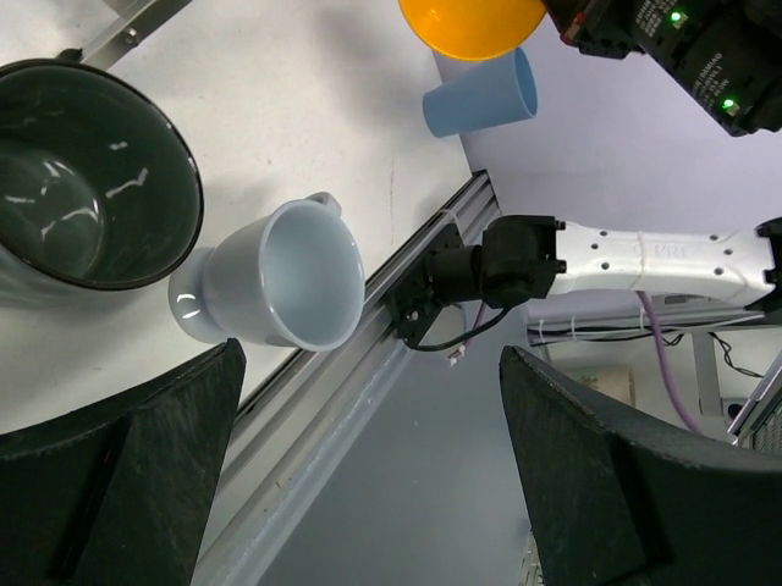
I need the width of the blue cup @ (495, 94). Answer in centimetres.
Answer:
7.3 centimetres.
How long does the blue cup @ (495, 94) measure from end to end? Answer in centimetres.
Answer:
14.2 centimetres.
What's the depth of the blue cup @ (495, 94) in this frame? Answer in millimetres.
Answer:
557 millimetres.
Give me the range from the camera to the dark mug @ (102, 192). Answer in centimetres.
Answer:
25.0 centimetres.
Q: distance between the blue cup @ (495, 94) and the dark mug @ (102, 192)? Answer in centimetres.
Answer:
45.1 centimetres.
